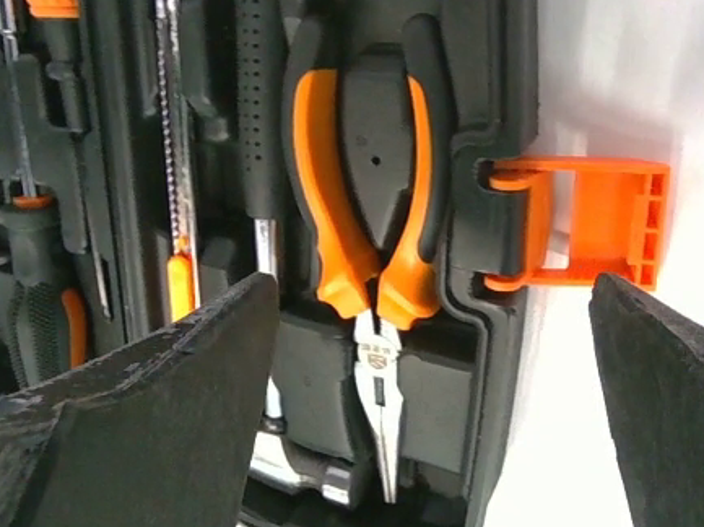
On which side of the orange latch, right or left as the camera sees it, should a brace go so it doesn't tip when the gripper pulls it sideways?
Left
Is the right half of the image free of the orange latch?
No
